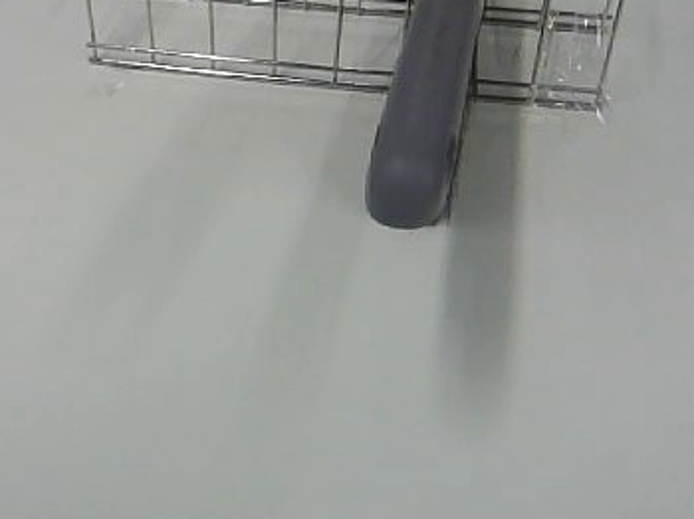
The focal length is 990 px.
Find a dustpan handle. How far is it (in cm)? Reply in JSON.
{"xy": [417, 139], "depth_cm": 32.7}
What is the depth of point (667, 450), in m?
0.407
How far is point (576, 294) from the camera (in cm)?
46.2
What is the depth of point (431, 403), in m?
0.425
